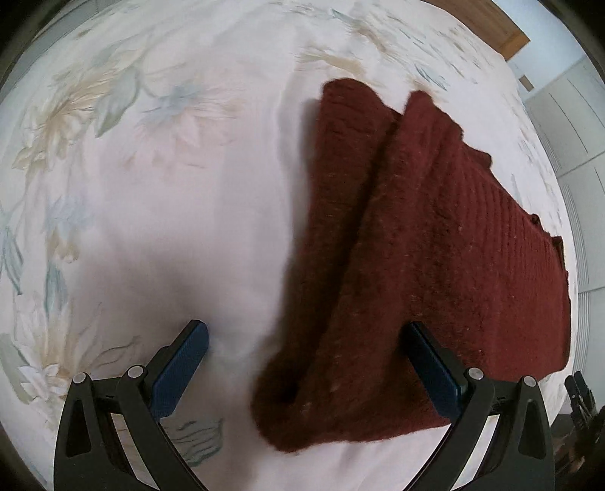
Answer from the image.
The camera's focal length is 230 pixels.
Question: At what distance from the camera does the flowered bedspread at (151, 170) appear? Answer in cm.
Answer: 9.3 cm

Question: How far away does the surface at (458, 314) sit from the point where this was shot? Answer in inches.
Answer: 4.4 in

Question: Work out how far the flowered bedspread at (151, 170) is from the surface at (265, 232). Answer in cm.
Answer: 7.0 cm

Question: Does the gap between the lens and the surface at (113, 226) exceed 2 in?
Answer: Yes

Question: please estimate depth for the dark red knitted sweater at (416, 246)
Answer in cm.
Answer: 11.4 cm

